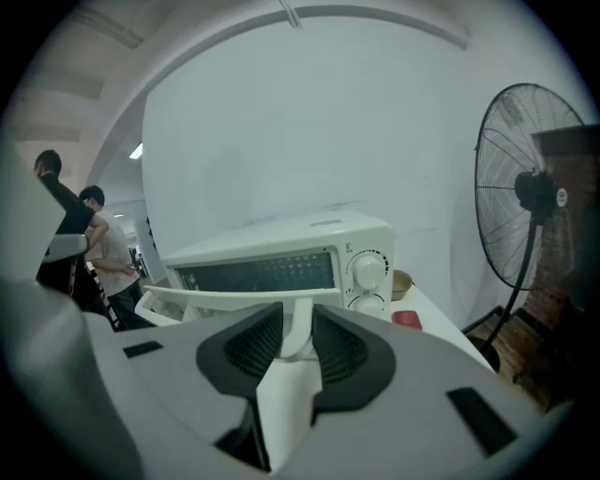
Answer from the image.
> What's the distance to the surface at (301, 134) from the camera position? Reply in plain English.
Looks like 42.4 cm.
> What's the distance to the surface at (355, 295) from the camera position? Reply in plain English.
Looks like 17.4 cm.
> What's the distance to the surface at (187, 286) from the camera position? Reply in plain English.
Looks like 25.3 cm.
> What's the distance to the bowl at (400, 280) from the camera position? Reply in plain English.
Looks like 36.7 cm.
